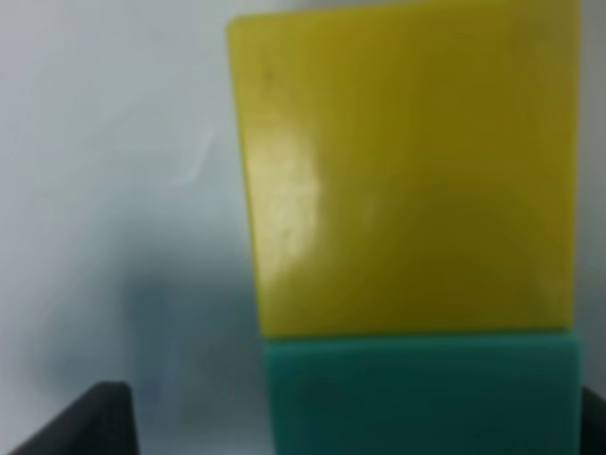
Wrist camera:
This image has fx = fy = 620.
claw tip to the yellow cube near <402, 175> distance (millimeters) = 55
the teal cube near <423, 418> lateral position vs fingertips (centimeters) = right by 1.3
